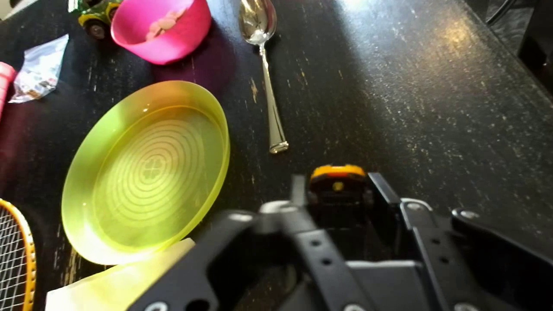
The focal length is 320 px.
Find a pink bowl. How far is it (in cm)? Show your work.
Position in the image: (185, 39)
Edge pixels: (110, 32), (208, 32)
Size in pixels = 208 − 110 = 98 px
Physical size ≈ 11.0 cm
Distance from the camera = focal length × physical size ÷ size in pixels = 320 × 11.0 ÷ 98 = 35.9 cm
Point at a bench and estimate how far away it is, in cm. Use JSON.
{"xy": [432, 108], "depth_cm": 24.4}
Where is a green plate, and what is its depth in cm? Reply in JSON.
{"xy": [151, 173], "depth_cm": 31.9}
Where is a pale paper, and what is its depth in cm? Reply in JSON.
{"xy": [121, 278], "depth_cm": 26.9}
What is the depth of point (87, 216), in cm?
31.3
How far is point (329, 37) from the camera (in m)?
0.31
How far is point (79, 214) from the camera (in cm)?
30.8
